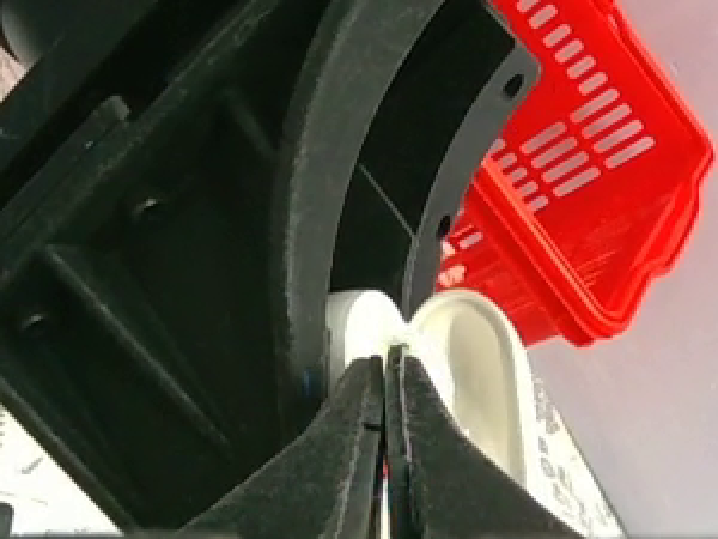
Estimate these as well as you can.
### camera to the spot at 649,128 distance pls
Approx. 0.721 m

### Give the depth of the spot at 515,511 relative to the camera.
Approx. 0.085 m

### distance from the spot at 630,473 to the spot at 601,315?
Approx. 0.416 m

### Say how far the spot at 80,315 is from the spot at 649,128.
Approx. 0.636 m

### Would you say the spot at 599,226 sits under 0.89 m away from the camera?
Yes

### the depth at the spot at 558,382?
Approx. 0.870 m

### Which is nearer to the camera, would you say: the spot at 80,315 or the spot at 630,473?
The spot at 80,315

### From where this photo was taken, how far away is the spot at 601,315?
Approx. 0.476 m

